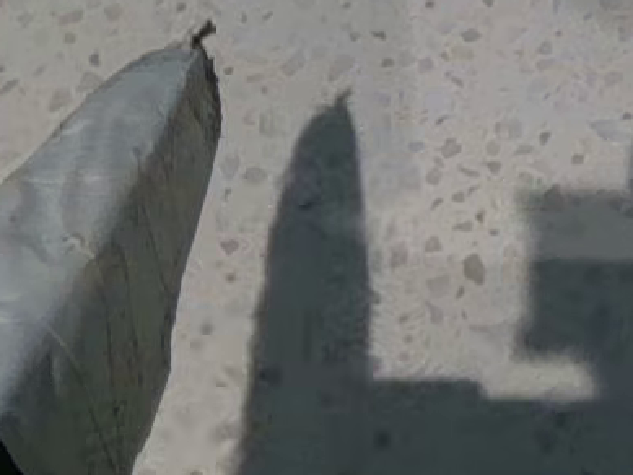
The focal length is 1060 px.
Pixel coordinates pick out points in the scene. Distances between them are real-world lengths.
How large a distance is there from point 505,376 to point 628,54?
0.058m

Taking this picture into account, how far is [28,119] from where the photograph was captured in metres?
0.186

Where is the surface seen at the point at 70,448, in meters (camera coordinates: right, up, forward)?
(-0.019, -0.017, 0.094)

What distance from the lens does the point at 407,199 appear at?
0.172 meters

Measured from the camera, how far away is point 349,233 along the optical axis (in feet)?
0.566

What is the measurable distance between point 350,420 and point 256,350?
0.018m

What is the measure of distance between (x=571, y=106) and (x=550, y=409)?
0.050 metres

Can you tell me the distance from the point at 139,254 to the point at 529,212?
0.078 metres

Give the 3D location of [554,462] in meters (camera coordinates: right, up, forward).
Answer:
(0.036, -0.034, 0.158)

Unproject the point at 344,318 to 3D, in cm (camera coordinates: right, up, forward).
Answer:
(0.5, -1.2, 16.9)

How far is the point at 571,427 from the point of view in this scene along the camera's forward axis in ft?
0.519

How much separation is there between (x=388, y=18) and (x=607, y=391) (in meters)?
0.073

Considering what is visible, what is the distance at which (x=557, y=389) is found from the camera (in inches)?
6.28

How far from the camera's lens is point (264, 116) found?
0.180 metres

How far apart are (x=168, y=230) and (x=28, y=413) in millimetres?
32

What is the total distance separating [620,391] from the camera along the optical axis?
0.158 meters

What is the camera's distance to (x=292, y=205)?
0.575ft

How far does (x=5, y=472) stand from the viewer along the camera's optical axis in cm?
8.5
